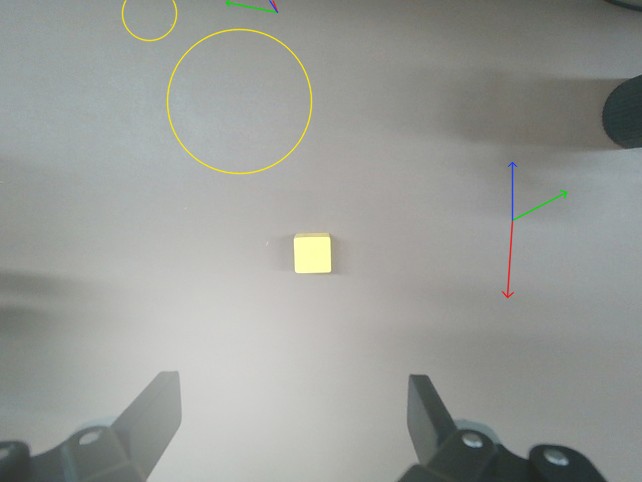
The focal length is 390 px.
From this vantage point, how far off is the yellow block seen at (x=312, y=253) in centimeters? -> 52.9
